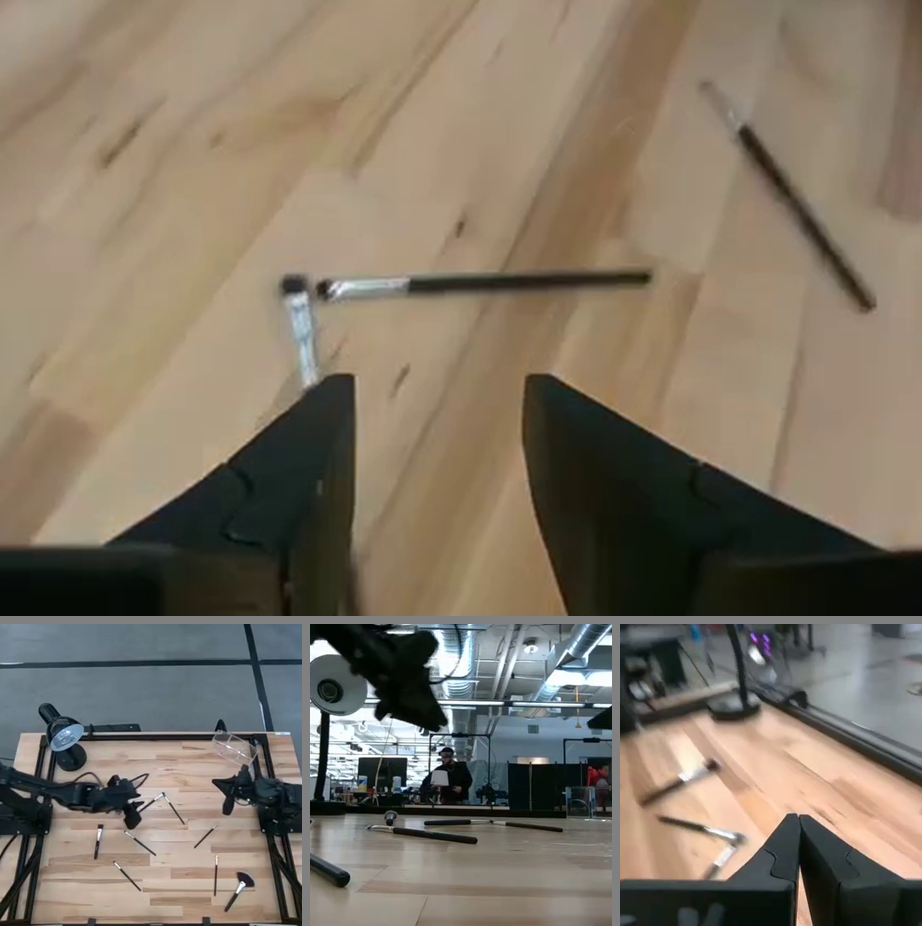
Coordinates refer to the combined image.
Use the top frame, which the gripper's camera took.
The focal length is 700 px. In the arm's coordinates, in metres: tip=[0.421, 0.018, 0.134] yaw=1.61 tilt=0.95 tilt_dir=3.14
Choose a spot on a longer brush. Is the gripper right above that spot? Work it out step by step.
Longer brush: at (483, 281)
Where the gripper would land: (389, 592)
Error right in the picture: about 0.039 m
Error up in the picture: about 0.119 m
Picture right, in the arm's axes = (cos(yaw), sin(yaw)) = (cos(1.61), sin(1.61)) = (-0.039, 0.999)
Picture up, in the arm's axes = (-sin(yaw), cos(yaw)) = (-0.999, -0.039)
Move = error right * picture right + error up * picture up = 0.039 * (-0.039, 0.999) + 0.119 * (-0.999, -0.039) = (-0.120, 0.034) m
New position = tip + move = (0.421, 0.018) + (-0.120, 0.034) = (0.301, 0.052) m
Distance to move = sqrt((-0.120)^2 + 0.034^2) = 0.125 m
Lined up (within 0.02 m)? 0.125 >= 0.02, so no
